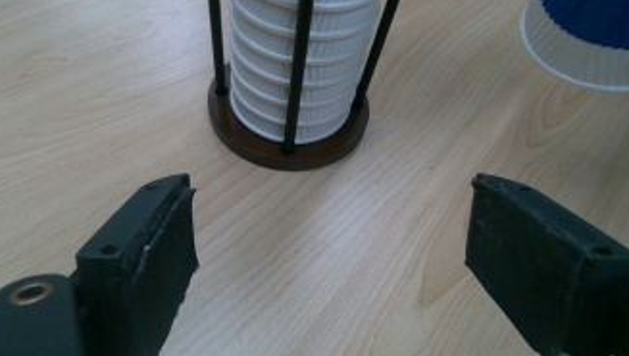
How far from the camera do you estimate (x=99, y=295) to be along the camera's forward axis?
2.53 inches

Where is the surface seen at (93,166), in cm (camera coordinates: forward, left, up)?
(23.6, 13.0, 0.7)

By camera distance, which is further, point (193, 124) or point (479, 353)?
point (193, 124)

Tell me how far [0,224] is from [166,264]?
0.612 ft

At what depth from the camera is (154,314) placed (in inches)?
2.90

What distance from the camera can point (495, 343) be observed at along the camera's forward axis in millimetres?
211

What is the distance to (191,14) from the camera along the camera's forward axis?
33.7 centimetres

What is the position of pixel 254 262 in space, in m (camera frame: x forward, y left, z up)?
(0.217, 0.032, -0.044)

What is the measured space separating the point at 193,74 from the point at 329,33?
0.137 meters

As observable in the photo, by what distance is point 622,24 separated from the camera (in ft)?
0.587

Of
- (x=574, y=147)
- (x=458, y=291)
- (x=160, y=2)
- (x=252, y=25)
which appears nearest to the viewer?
(x=252, y=25)

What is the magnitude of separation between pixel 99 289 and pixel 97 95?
0.803 ft

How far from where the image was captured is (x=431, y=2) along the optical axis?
40.2 centimetres

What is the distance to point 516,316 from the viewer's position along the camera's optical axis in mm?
86

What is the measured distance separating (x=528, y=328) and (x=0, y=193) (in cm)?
25.2

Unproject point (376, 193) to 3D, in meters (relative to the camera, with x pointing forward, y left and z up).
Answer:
(0.256, -0.037, -0.009)

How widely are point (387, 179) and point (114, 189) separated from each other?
162 millimetres

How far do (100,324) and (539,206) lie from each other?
8.2 cm

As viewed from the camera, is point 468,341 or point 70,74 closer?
point 468,341

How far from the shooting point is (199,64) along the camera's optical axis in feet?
0.991

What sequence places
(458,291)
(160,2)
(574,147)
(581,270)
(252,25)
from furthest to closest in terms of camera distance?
(160,2)
(574,147)
(458,291)
(252,25)
(581,270)

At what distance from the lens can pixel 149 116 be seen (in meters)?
0.265

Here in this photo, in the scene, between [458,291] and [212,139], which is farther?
[212,139]
